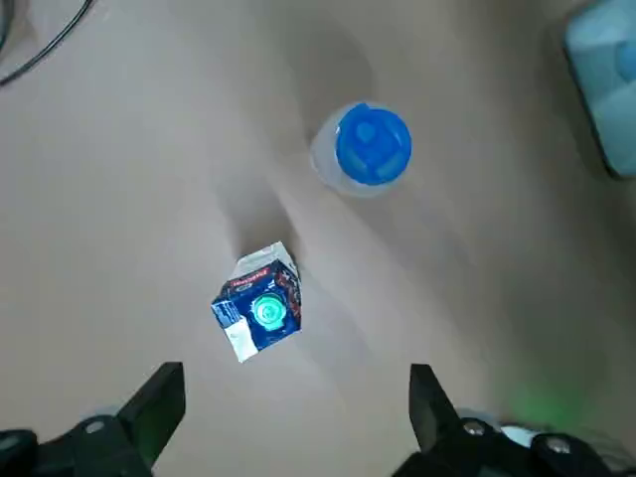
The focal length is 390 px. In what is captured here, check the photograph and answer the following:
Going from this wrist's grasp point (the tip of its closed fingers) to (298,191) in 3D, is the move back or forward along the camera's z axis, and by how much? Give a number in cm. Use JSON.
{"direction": "forward", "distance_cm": 40.7}

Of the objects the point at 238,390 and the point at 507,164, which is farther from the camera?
the point at 238,390

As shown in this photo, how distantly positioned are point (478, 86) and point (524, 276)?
30.3 centimetres

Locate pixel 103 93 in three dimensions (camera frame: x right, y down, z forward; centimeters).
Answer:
(-29.3, -20.4, 51.9)

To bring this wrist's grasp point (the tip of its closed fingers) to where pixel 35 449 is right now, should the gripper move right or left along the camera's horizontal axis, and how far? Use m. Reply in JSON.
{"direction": "left", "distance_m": 0.062}

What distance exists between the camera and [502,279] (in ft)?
2.015

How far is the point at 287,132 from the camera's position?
0.547 meters

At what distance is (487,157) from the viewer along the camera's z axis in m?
0.575

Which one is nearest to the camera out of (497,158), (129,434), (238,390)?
(129,434)

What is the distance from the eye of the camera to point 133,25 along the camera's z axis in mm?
505

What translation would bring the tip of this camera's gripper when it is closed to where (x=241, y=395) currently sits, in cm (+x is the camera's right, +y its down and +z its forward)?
(-11.7, 19.2, 46.2)

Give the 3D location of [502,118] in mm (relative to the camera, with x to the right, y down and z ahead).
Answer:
(270, -185, 566)

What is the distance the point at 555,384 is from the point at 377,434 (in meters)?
0.319

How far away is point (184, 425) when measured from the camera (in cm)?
62.1

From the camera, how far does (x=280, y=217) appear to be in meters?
0.569

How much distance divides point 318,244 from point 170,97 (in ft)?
0.957

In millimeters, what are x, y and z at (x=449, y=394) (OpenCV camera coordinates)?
(219, 253, 647)

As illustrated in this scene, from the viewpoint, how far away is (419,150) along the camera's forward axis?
565 millimetres

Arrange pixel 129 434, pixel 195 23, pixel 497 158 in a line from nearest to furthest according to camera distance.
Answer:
pixel 129 434 < pixel 195 23 < pixel 497 158

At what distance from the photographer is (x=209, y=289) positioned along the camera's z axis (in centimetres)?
58.1

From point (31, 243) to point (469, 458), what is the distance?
0.647 meters

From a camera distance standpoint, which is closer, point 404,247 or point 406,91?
point 406,91

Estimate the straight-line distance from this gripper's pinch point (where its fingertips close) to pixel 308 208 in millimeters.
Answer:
426

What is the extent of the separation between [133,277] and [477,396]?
0.588 metres

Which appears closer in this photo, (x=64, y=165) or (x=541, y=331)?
(x=64, y=165)

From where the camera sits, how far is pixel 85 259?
559mm

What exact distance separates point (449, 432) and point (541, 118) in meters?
0.606
